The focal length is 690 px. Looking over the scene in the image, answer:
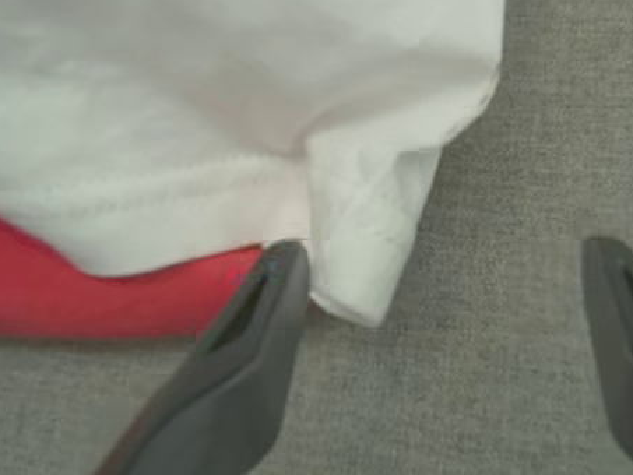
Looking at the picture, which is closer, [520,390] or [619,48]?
[520,390]

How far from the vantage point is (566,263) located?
13.1 cm

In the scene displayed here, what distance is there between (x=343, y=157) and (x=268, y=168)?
2.0 cm

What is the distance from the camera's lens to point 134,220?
122 millimetres

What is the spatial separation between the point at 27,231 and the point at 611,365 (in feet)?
0.316

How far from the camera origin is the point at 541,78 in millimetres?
146

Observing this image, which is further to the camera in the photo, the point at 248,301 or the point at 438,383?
the point at 438,383

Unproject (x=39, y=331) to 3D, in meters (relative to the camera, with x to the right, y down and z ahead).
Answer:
(-0.050, 0.017, 0.135)

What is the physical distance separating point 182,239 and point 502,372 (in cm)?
6.3

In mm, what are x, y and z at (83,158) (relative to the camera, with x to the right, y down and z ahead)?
(-38, -13, 119)

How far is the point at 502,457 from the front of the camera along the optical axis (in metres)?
0.123

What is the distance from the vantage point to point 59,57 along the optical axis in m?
0.115

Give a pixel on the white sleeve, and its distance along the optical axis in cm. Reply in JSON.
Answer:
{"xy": [155, 25], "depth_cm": 11.2}

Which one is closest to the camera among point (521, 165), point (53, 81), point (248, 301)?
point (248, 301)

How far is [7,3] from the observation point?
0.111m

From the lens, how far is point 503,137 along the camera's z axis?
5.61 inches

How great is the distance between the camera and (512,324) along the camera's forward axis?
129mm

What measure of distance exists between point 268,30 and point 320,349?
0.202ft
